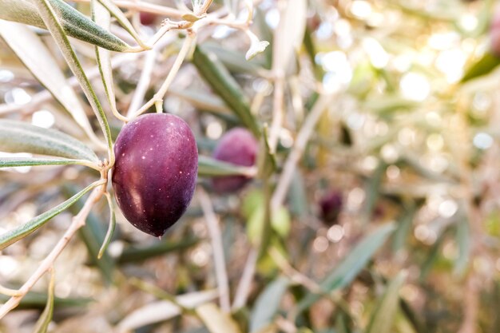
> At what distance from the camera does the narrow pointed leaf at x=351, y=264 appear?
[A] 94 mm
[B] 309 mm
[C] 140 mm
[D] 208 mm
B
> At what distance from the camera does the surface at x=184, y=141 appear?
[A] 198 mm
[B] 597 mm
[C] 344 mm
A
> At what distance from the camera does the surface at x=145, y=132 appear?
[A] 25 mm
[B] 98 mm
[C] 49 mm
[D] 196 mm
D
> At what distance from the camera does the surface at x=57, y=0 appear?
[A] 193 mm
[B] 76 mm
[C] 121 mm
A
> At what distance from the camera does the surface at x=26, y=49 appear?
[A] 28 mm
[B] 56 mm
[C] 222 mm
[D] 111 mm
C
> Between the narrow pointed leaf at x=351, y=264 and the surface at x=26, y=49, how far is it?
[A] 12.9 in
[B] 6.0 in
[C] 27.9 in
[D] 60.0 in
B
